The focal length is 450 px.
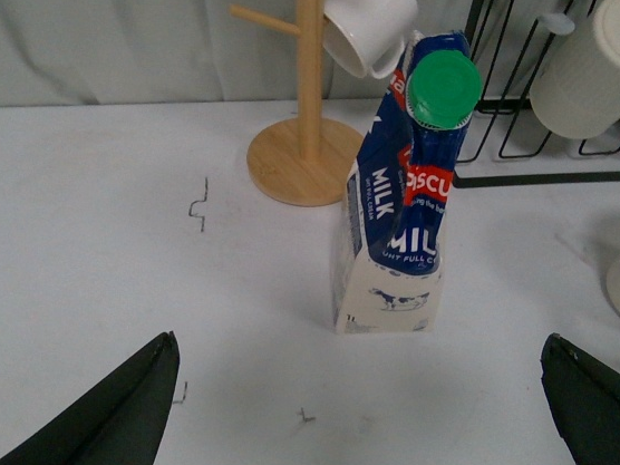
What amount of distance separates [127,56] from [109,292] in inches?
9.80

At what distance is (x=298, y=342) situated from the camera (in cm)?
32.8

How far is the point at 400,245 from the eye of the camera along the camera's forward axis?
0.222 meters

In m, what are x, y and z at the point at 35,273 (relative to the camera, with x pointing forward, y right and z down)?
(0.367, -0.229, 0.034)

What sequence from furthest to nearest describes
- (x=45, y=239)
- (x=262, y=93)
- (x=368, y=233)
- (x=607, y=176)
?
(x=262, y=93) → (x=607, y=176) → (x=45, y=239) → (x=368, y=233)

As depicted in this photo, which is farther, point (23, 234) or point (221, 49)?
point (221, 49)

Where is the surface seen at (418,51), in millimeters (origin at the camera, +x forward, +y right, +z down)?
(197, 48, -80)

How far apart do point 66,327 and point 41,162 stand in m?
0.211

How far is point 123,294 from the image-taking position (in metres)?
0.355

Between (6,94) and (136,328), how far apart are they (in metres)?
0.345

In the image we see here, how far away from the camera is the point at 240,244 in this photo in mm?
389

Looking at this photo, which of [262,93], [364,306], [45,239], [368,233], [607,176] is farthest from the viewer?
[262,93]

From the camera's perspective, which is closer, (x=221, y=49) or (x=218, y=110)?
(x=221, y=49)

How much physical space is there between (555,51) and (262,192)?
28.1 cm

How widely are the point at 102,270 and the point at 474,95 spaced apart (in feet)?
1.044

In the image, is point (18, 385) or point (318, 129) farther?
point (318, 129)

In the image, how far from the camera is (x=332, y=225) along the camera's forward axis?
1.325 ft

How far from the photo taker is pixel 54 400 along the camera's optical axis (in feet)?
0.979

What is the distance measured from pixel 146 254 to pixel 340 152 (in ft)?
0.684

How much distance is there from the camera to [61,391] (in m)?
0.302

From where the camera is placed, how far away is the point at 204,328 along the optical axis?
33.6 cm

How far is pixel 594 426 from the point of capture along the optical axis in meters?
0.082

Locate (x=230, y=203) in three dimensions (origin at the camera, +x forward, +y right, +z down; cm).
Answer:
(42.1, -7.5, -2.7)
